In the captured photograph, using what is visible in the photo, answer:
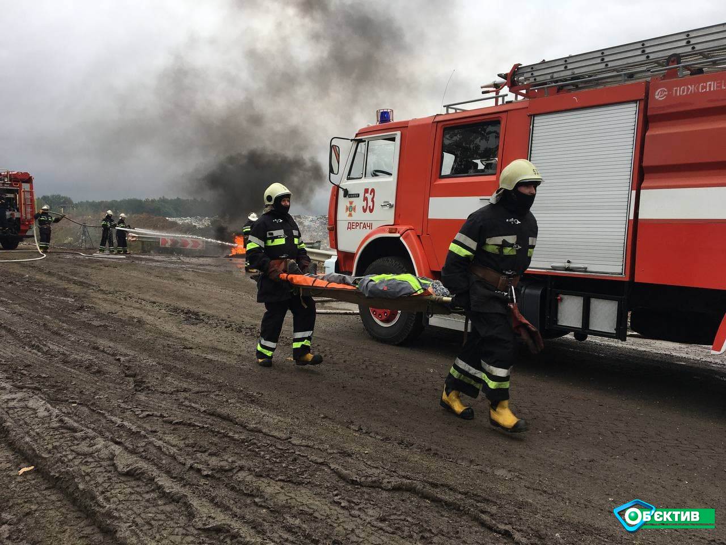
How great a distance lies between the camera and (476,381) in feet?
13.4

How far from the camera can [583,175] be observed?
5.06m

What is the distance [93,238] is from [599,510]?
3473cm

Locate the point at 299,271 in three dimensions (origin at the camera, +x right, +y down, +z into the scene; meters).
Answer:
(-0.65, -0.01, 5.50)

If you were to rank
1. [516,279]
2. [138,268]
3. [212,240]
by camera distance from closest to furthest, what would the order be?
[516,279] < [138,268] < [212,240]

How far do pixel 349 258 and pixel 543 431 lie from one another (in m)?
4.19

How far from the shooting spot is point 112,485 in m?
2.73

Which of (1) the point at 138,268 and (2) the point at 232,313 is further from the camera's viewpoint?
(1) the point at 138,268

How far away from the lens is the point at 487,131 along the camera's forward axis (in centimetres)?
591

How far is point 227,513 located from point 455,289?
2.16 metres

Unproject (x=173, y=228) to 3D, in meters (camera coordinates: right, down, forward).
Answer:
(-12.64, -2.93, 35.75)

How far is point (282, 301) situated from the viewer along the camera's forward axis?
5.39m

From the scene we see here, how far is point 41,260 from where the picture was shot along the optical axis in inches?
567

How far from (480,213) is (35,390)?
364 centimetres

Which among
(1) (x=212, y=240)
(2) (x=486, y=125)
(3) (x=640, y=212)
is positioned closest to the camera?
(3) (x=640, y=212)

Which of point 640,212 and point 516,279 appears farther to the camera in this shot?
point 640,212

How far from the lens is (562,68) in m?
5.28

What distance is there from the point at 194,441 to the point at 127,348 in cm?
276

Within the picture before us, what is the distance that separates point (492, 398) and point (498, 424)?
0.18 metres

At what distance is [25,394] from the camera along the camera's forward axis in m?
4.03

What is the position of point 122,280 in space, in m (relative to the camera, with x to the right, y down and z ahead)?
(-4.87, 0.15, 10.86)

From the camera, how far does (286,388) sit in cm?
462

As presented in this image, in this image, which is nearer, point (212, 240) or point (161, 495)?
point (161, 495)
